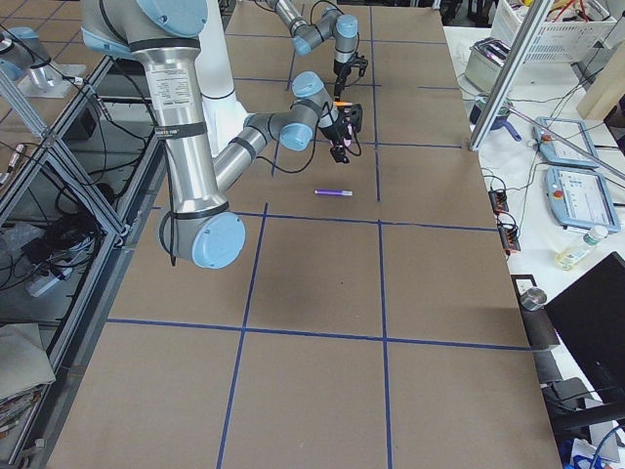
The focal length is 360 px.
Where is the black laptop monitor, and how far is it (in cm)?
(588, 316), 85.6 cm
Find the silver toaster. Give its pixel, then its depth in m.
(485, 59), 1.739 m
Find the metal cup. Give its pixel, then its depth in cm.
(532, 298), 109.1 cm
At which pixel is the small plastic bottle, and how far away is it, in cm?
(567, 258), 121.1 cm
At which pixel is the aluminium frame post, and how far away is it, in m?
(541, 15), 1.011 m
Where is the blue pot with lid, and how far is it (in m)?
(501, 121), 1.610 m
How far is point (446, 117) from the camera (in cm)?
156.4
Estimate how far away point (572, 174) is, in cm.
149.0
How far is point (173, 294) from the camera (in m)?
1.086
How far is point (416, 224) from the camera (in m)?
1.236
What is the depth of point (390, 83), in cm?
170.8
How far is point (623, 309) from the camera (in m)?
0.761
